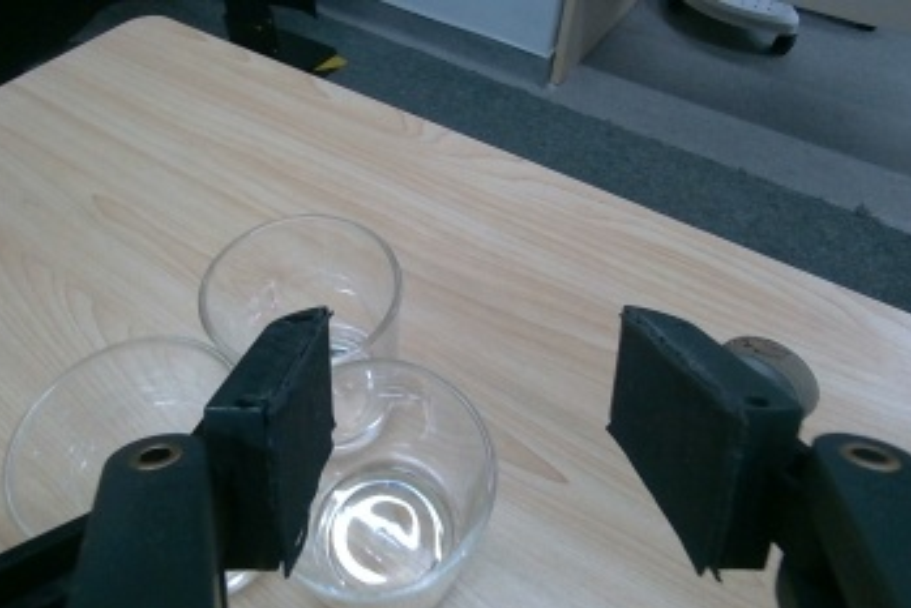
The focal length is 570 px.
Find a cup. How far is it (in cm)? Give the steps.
Location: (306, 262)
Opposite edges: (202, 288), (400, 288)
Size in pixels = 400 - 202 = 198 px
Actual size: about 7.2 cm
Distance from the camera = focal length * actual size / size in pixels = 570 * 7.2 / 198 = 20.7 cm
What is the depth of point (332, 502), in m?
0.24
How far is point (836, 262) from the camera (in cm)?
112.2
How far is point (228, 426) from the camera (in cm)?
6.8
